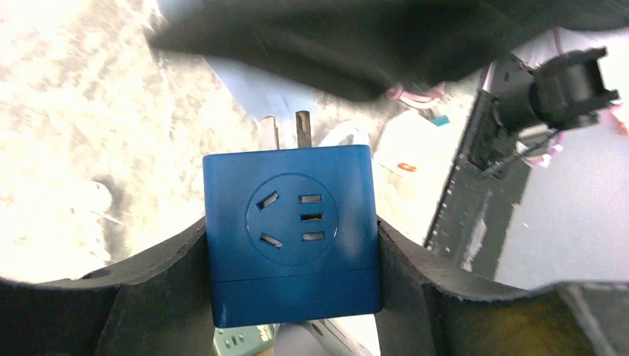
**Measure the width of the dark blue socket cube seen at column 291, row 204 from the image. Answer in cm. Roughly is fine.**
About 6 cm.

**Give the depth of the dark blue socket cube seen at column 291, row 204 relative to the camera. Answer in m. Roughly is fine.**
About 0.11 m.

